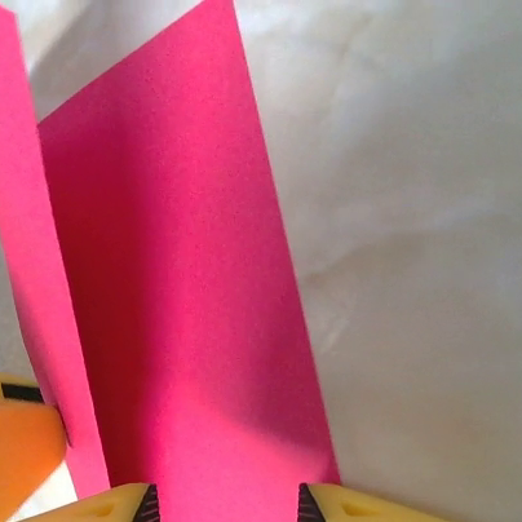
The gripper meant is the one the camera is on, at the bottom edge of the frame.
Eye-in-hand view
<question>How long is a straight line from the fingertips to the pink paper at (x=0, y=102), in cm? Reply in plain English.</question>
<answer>About 11.4 centimetres straight-line.</answer>
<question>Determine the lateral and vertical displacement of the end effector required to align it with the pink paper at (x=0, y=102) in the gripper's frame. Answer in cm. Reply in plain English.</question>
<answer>Go 5.9 centimetres to the left and 6.5 centimetres up.</answer>
